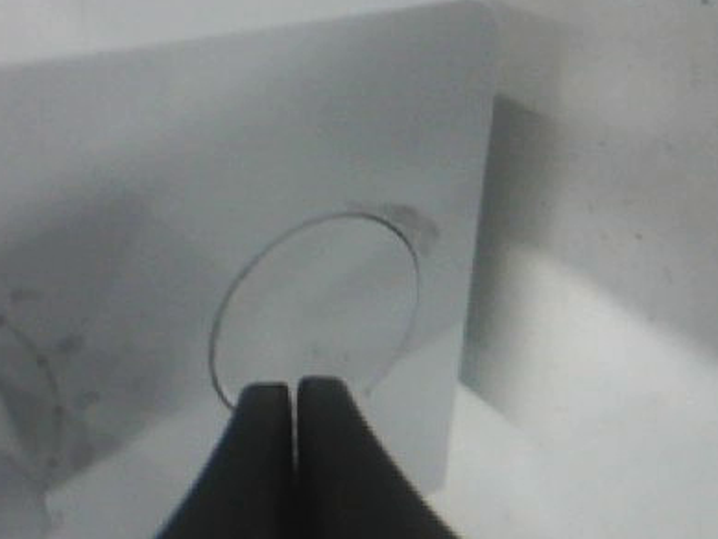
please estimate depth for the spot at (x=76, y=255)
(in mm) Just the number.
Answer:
108
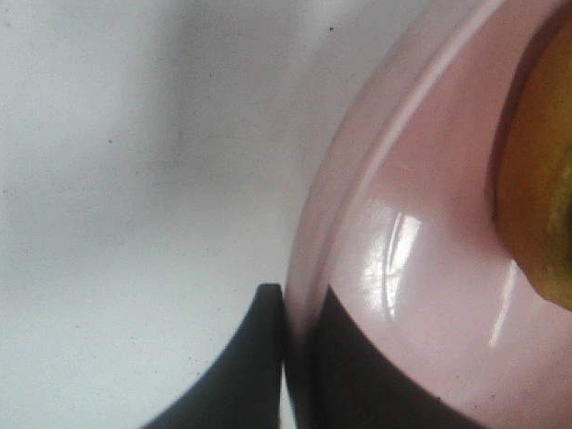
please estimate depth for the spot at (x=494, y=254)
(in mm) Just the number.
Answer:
146
